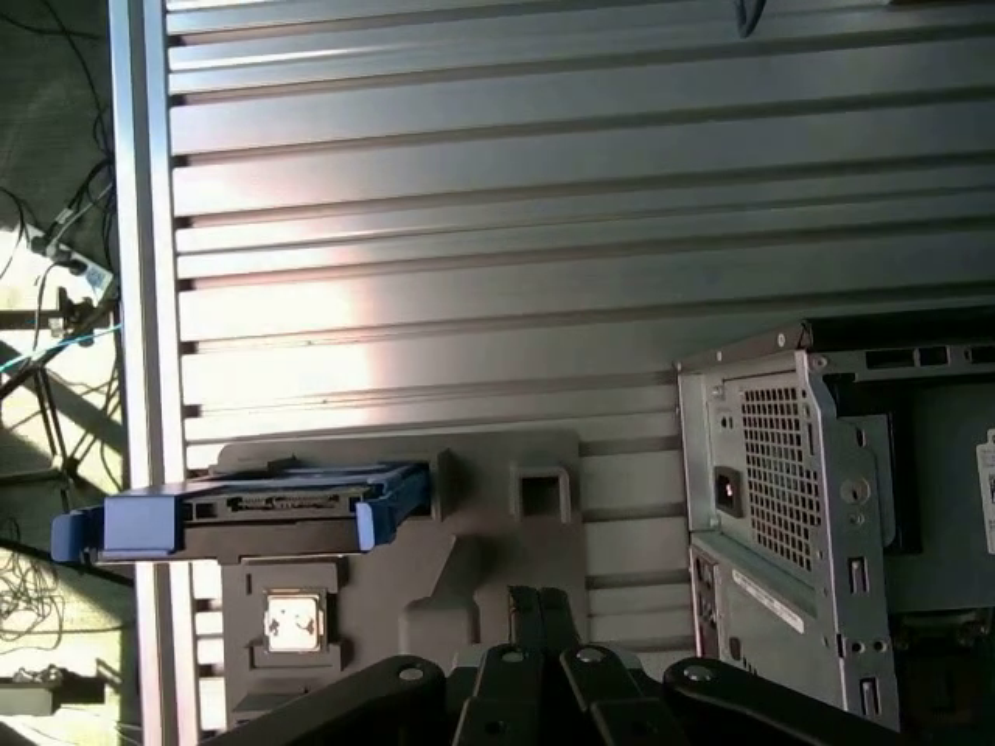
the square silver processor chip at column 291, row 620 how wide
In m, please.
Looks like 0.034m.
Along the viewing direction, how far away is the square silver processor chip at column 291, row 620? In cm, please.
That's 35.3cm.
